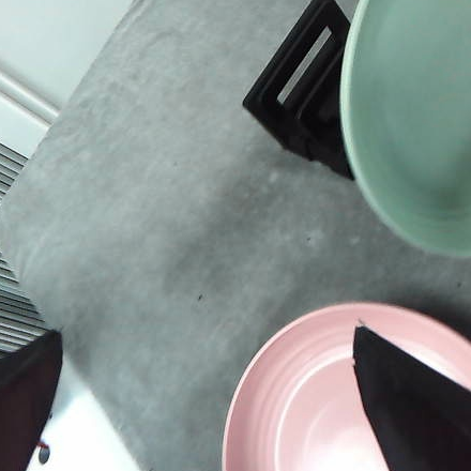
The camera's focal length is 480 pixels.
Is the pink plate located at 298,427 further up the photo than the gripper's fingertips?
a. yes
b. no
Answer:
b
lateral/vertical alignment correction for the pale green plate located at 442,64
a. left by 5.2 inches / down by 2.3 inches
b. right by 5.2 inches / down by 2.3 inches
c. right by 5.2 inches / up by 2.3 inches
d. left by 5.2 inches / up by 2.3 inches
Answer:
c
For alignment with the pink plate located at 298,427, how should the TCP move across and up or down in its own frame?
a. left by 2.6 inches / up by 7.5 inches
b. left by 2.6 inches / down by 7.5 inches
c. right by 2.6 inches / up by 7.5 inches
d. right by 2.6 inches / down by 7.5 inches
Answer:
d
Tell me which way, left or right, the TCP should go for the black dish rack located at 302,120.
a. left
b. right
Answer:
b
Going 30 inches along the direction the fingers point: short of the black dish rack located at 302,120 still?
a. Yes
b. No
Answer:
b
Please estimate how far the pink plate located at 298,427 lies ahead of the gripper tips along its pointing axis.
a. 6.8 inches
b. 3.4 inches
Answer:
a
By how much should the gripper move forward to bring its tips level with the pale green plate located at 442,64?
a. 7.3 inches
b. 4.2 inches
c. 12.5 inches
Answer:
a
